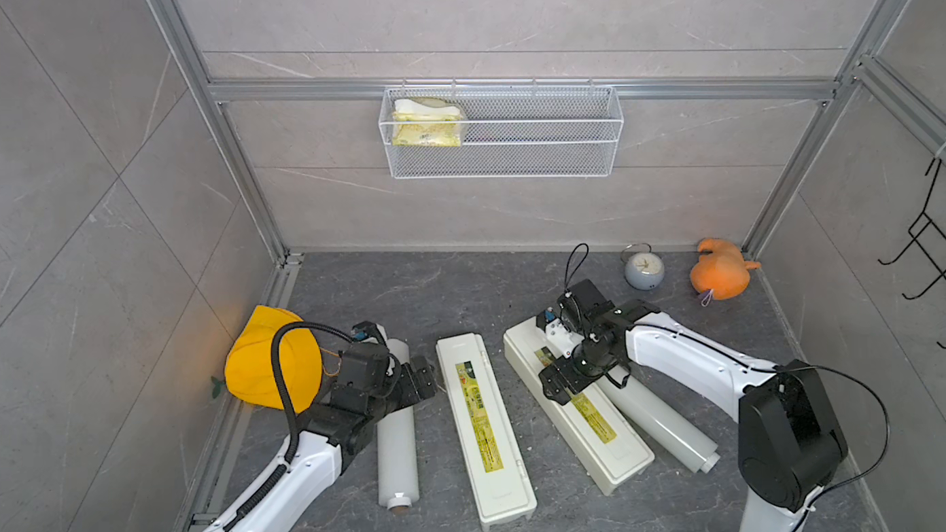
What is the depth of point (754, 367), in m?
0.533
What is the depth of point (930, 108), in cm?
76.4
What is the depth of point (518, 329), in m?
0.971
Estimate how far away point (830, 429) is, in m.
0.508
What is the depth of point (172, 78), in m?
0.869
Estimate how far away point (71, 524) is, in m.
0.667
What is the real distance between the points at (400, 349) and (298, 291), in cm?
34.2
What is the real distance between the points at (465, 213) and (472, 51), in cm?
37.7
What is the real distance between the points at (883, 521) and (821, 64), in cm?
83.4
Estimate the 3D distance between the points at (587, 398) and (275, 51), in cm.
84.3
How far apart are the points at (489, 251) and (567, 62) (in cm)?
48.1
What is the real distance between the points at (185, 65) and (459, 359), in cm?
71.1
